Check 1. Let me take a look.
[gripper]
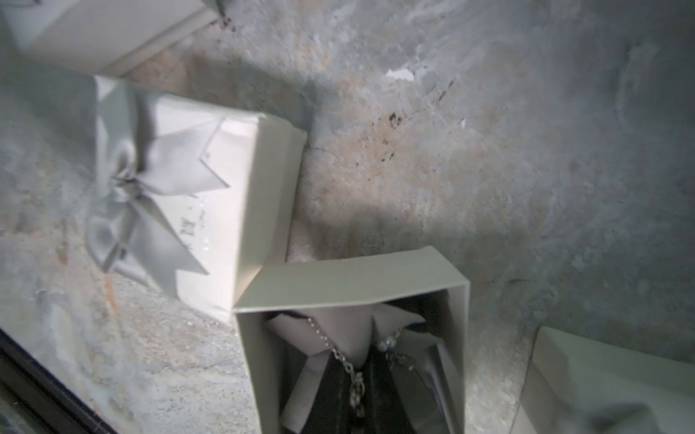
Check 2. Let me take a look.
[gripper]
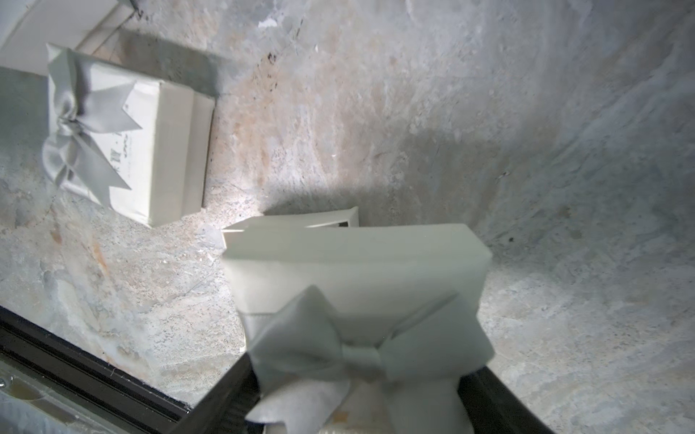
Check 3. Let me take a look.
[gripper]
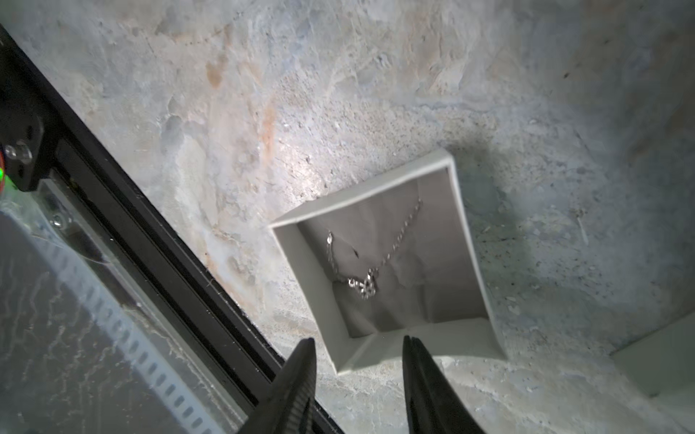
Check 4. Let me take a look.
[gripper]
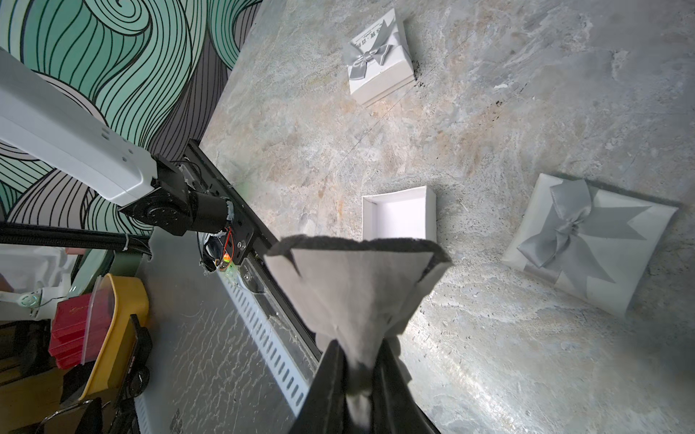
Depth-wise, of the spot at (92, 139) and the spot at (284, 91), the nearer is the spot at (92, 139).
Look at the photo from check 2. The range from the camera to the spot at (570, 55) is 120 mm.
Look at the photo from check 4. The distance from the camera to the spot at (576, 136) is 204 mm.
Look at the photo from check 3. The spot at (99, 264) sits 189 mm from the camera.
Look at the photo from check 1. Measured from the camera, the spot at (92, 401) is 177 mm away.
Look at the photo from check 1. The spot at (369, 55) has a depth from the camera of 104 mm.
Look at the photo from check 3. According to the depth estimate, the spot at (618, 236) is 98 mm from the camera.
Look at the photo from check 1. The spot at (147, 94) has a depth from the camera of 84 mm.
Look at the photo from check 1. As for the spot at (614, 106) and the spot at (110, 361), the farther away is the spot at (110, 361).
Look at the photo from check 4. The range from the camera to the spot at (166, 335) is 496 mm.
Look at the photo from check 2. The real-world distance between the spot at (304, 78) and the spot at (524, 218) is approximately 146 mm.
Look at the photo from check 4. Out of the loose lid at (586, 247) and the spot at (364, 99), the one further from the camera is the spot at (364, 99).
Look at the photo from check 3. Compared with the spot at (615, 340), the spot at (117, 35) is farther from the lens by 43 mm.
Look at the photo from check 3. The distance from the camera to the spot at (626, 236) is 97 mm.
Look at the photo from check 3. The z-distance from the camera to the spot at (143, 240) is 175 mm.
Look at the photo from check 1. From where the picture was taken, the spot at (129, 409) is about 170 mm away.
